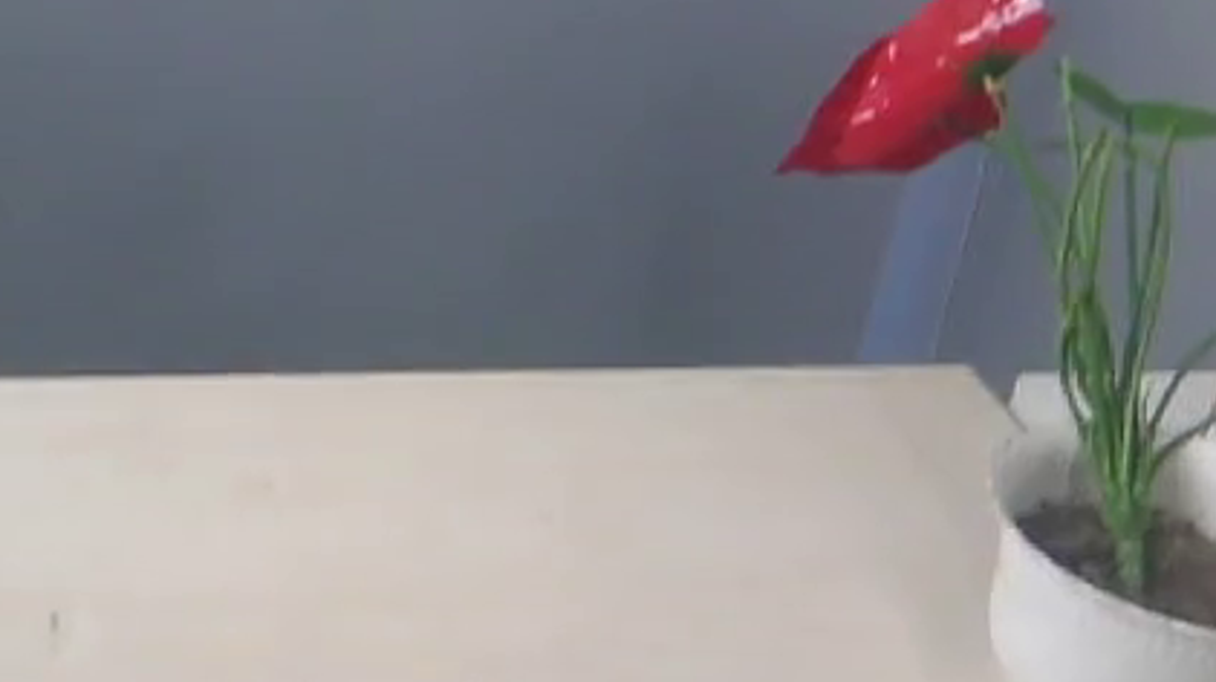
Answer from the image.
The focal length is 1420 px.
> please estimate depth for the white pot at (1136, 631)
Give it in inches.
approximately 18.8 inches
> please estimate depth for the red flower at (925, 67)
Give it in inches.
approximately 25.3 inches
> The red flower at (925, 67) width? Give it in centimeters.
approximately 6.2 centimeters
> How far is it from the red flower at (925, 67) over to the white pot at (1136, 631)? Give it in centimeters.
approximately 28.5 centimeters
